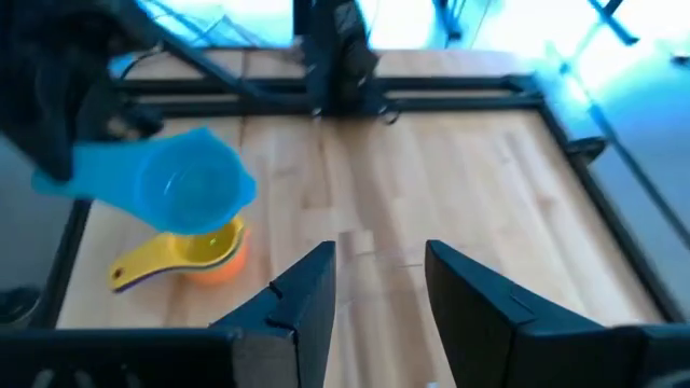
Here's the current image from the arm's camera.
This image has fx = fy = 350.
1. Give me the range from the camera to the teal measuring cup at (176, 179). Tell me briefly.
About 22.6 centimeters from the camera.
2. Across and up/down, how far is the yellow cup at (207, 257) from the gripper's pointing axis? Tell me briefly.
It's 17.3 centimeters to the left and 14.8 centimeters down.
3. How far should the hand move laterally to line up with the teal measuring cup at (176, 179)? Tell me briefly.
My estimate is 12.4 centimeters to the left.
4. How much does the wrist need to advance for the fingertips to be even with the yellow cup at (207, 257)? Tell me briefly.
It's 24.7 centimeters.
